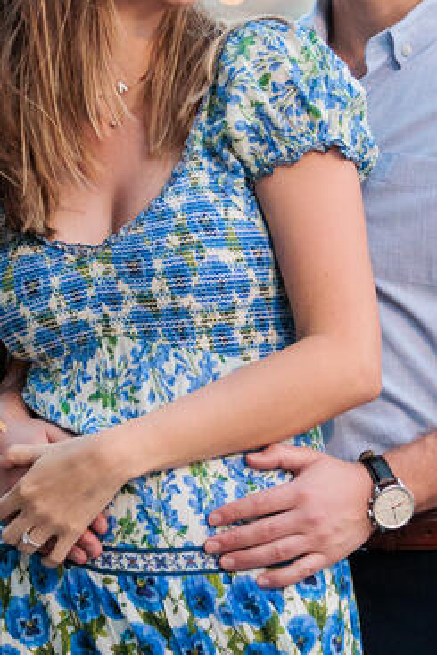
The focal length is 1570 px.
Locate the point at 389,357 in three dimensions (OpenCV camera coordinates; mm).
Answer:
(240, 43, 2189)

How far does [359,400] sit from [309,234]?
0.71 feet

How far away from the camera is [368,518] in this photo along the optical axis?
6.63 ft

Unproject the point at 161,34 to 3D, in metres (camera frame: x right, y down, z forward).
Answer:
(-0.08, -0.40, 2.14)

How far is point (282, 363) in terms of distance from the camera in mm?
1926

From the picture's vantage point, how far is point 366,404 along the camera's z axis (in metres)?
2.17

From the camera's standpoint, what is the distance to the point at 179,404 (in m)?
1.93

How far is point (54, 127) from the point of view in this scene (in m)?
2.08

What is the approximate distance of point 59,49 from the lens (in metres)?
2.09

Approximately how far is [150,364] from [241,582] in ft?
0.98

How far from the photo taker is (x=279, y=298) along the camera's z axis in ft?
6.66

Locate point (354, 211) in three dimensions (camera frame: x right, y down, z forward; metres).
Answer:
(0.17, -0.15, 1.98)

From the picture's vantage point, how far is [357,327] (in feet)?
6.39

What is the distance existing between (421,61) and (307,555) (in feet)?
2.49

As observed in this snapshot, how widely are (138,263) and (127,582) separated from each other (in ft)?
1.32

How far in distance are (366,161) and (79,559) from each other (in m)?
0.64

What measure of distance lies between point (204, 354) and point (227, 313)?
60 millimetres

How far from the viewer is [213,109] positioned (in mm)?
2035
